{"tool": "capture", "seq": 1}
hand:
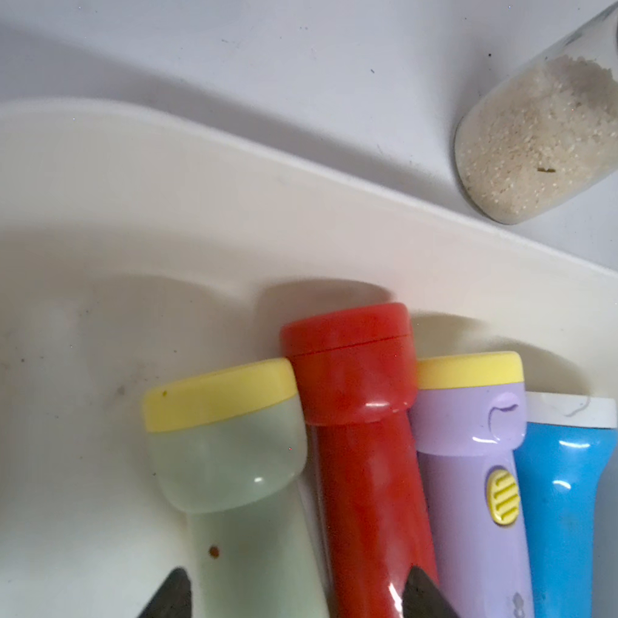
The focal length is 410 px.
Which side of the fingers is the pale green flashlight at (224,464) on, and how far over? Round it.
Left: 2 cm
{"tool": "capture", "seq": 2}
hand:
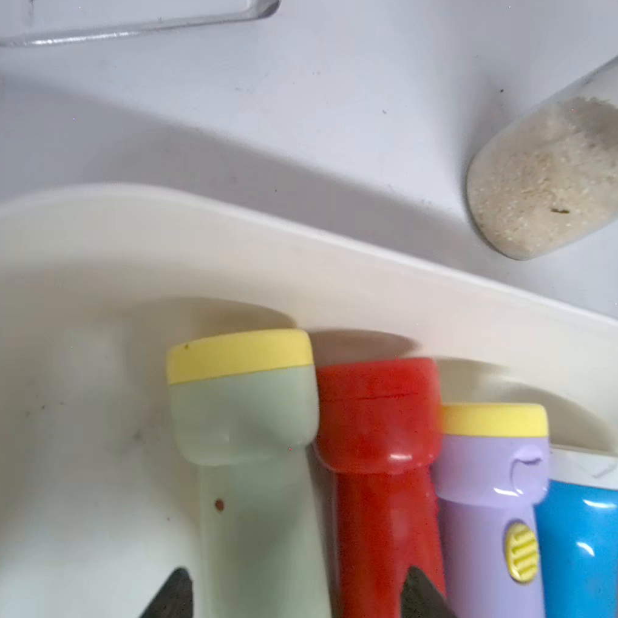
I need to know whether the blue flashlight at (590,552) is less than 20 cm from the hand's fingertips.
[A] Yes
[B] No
A
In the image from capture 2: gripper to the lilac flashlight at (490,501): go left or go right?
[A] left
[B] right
B
